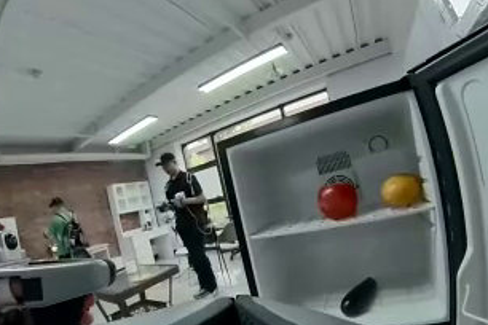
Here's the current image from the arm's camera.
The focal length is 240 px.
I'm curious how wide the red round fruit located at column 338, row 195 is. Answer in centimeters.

About 7.7 centimeters

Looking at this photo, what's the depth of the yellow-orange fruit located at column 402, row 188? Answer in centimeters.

About 37.4 centimeters

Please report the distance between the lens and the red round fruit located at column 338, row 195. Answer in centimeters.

About 43.3 centimeters

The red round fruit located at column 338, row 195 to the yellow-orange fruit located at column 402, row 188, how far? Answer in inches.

About 4.6 inches

